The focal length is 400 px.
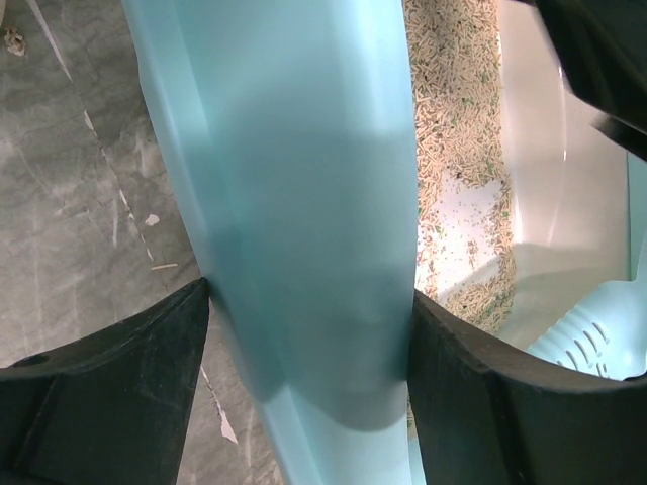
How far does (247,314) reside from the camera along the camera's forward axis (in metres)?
0.137

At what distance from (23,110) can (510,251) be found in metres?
0.378

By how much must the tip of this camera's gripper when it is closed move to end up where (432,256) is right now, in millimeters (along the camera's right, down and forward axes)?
(95, -9, 171)

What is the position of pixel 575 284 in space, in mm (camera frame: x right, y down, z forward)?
(223, 35, 344)

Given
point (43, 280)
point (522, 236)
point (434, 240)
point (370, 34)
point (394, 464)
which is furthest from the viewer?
point (522, 236)

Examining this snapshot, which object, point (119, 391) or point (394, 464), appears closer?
point (119, 391)

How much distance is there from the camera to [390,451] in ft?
0.490

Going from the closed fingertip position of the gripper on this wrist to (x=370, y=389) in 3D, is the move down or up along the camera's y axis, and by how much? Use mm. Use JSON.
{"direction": "down", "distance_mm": 31}

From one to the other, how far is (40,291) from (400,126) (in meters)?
0.187

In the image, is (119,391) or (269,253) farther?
(269,253)

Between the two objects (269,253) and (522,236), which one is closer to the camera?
(269,253)

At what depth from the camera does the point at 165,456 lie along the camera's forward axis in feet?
0.346

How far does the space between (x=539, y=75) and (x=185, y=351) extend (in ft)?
1.147

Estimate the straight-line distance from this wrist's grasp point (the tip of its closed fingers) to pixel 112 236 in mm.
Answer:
118

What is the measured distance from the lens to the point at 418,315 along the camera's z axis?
0.395 feet

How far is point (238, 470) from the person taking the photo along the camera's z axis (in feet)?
0.839

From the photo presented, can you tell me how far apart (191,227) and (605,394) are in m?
0.123

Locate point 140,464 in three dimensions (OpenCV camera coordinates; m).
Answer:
(-0.043, 0.051, 0.092)

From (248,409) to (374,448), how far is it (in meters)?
0.133

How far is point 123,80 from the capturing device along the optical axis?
0.650 feet

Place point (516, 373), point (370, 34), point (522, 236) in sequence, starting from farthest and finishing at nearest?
1. point (522, 236)
2. point (370, 34)
3. point (516, 373)

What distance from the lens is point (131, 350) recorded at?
87mm

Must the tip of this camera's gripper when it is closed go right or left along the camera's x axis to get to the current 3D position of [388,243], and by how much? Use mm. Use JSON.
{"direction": "right", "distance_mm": 25}

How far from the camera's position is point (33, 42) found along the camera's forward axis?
17.8 centimetres

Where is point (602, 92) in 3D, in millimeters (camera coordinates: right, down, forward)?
(97, -53, 135)

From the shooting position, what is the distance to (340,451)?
14.5cm

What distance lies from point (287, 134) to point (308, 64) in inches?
0.72
